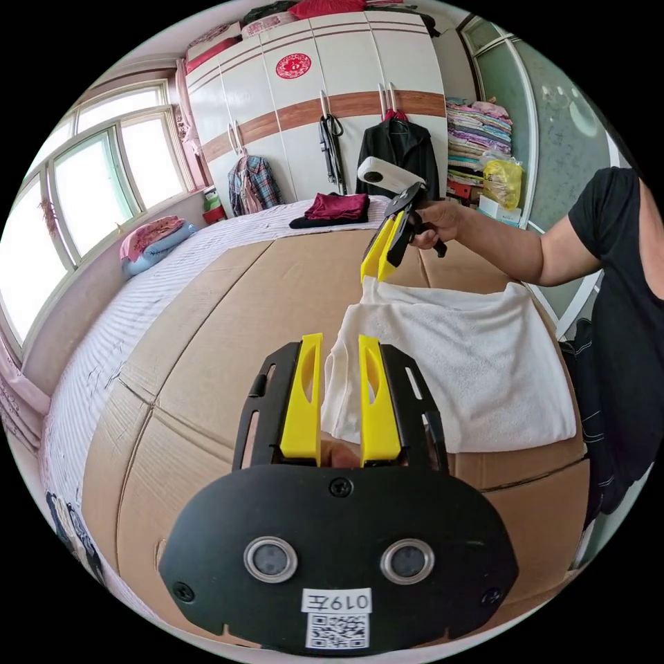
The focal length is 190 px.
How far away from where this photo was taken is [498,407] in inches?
8.44

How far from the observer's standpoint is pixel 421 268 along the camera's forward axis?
46.7 centimetres

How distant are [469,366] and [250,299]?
52.1 centimetres

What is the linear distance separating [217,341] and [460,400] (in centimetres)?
49.3

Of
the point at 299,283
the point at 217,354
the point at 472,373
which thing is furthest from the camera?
the point at 299,283

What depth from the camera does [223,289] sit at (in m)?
0.57

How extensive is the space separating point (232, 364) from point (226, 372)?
21mm

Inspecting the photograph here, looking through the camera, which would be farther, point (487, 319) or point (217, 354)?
point (217, 354)

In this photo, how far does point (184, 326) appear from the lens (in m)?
0.48

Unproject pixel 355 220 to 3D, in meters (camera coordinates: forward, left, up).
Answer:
(0.772, -0.094, 0.507)

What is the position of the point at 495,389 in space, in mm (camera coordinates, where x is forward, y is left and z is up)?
(231, -248, -83)

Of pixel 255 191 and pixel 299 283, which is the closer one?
pixel 299 283

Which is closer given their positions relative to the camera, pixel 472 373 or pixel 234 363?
pixel 472 373

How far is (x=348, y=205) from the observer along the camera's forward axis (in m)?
0.85

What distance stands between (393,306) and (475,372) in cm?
19.2

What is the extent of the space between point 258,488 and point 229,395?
1.043 ft

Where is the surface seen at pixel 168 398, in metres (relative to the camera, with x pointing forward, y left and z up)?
(0.321, 0.363, -0.138)

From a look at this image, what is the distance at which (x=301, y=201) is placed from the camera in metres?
1.30

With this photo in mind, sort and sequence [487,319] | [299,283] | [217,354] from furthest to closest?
[299,283]
[217,354]
[487,319]

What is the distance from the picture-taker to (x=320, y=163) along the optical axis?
162.6 centimetres

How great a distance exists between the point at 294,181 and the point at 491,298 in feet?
7.94

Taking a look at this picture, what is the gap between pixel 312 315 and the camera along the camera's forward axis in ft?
1.34

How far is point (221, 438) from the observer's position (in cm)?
25.9
